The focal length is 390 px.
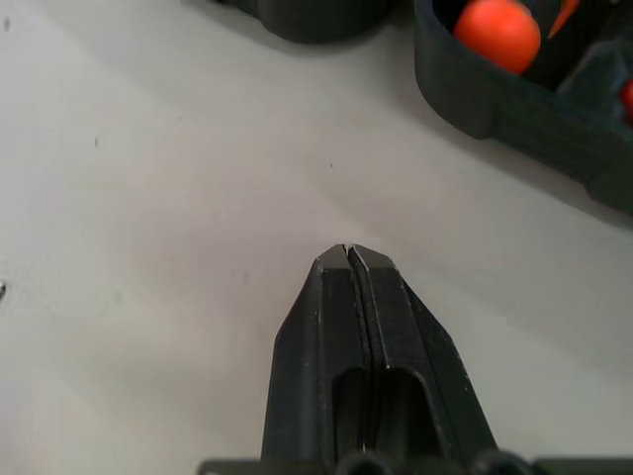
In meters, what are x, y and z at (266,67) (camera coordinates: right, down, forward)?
(-0.016, -0.055, 0.124)

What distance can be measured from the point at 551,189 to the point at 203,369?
3.93 inches

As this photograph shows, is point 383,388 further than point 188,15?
No

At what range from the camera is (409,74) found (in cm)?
11.7

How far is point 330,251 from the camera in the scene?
0.102 meters

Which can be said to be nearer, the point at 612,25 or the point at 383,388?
the point at 383,388

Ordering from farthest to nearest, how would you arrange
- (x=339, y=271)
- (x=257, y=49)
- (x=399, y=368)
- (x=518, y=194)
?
(x=257, y=49) → (x=518, y=194) → (x=339, y=271) → (x=399, y=368)

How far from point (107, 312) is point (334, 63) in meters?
0.098

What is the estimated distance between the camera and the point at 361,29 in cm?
12.1

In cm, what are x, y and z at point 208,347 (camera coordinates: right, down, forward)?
(-2.7, 2.6, 9.5)

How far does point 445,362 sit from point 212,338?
0.058 meters

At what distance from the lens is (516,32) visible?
94 mm

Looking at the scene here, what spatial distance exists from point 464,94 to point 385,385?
7.1 cm

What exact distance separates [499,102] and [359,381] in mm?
69

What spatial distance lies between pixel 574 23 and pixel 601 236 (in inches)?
2.18

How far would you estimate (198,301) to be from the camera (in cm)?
10.1

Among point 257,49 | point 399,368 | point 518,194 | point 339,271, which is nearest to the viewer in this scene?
point 399,368

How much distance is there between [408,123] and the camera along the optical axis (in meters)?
0.112

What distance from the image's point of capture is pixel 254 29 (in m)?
0.130

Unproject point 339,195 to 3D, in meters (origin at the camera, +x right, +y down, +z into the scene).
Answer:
(0.006, -0.012, 0.107)

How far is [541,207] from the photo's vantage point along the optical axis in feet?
0.332

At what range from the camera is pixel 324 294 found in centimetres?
7.2
